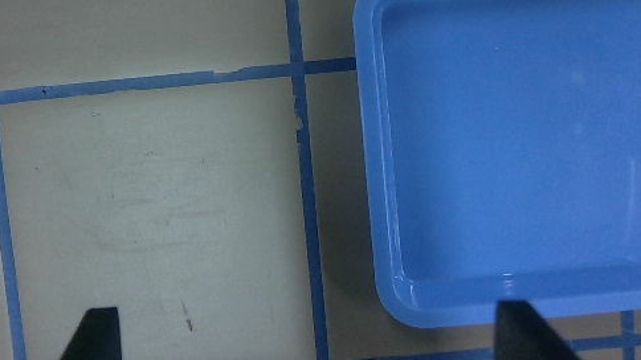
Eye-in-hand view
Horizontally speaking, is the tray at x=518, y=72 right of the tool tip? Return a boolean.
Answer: True
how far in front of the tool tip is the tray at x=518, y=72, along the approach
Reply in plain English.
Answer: The along-axis distance from the fingertips to the tray at x=518, y=72 works out to 31.3 centimeters.
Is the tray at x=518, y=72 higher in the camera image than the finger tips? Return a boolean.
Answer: True.
